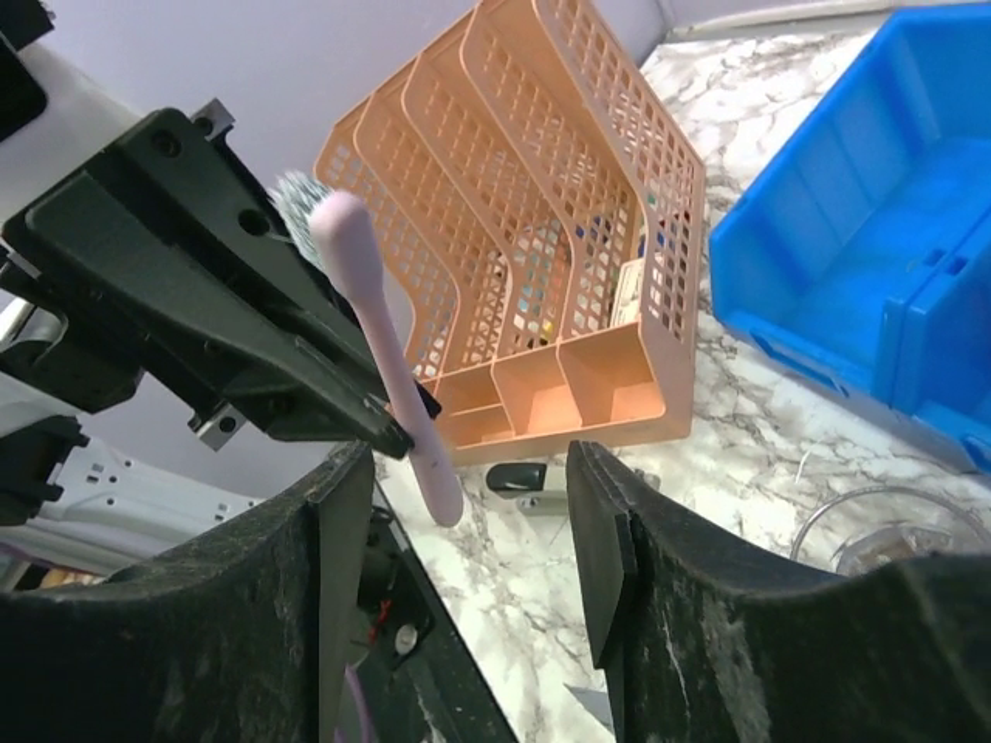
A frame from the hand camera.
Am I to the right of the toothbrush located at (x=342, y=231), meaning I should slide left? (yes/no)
yes
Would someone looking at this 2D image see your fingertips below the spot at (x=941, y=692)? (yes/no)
no
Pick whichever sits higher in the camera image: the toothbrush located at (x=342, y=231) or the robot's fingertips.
the toothbrush located at (x=342, y=231)
